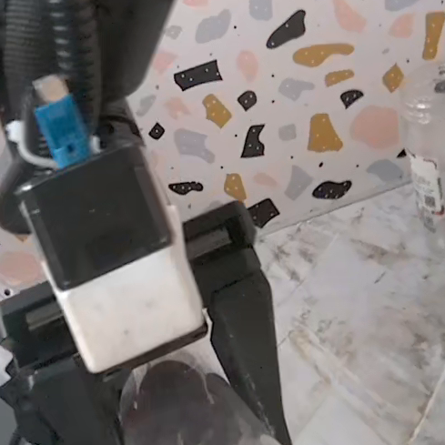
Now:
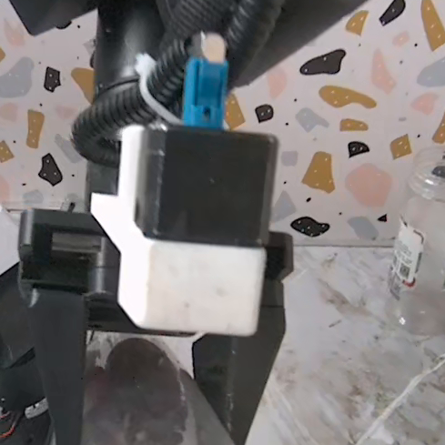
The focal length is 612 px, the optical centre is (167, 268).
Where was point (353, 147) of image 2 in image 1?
[347, 98]
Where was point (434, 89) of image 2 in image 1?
[406, 10]
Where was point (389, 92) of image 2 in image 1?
[362, 30]
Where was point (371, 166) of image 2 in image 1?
[372, 108]
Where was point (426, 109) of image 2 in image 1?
[405, 32]
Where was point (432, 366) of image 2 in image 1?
out of view
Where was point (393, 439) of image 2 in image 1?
out of view
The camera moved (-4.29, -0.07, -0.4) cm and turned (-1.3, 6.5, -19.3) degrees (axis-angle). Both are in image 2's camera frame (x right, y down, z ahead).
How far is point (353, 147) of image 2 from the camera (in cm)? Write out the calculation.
Match in image 1: (347, 98)
Lens distortion: small, but non-square pixels can throw off triangulation
Depth by eye ≈ 74.1 cm
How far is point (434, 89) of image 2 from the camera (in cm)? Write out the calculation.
Match in image 1: (406, 10)
Lens distortion: small, but non-square pixels can throw off triangulation
Depth by eye ≈ 69.3 cm
